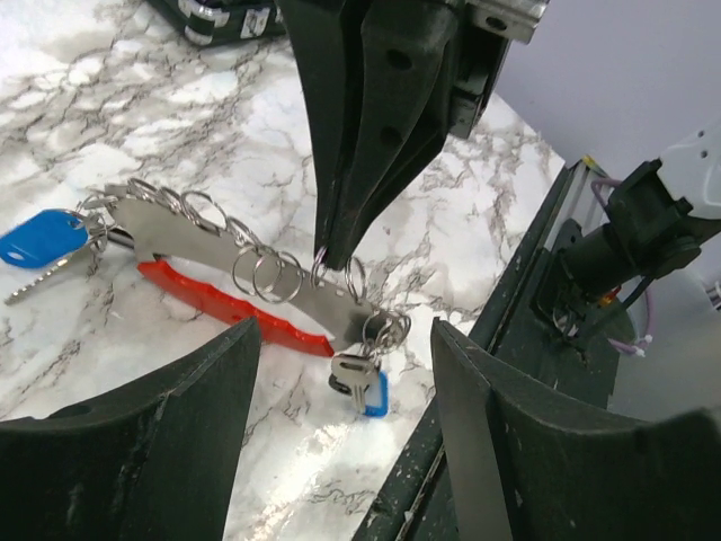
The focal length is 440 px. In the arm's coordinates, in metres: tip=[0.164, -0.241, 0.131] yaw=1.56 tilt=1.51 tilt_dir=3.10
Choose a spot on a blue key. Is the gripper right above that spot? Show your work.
Blue key: pixel (53, 233)
Where the gripper would land: (242, 428)
Gap right in the picture ≈ -0.113 m
Gap up in the picture ≈ 0.069 m
Picture right, in the arm's axes = (cos(yaw), sin(yaw)) = (cos(1.56), sin(1.56)) = (0.011, 1.000)
Picture up, in the arm's axes = (-sin(yaw), cos(yaw)) = (-1.000, 0.011)
Move = gap right * picture right + gap up * picture up = -0.113 * (0.011, 1.000) + 0.069 * (-1.000, 0.011) = (-0.070, -0.112) m
Goal = tip + move = (0.164, -0.241) + (-0.070, -0.112) = (0.094, -0.353) m
Distance to move = sqrt((-0.070)^2 + (-0.112)^2) = 0.132 m
Lined up (within 0.02 m)? 0.132 >= 0.02, so no
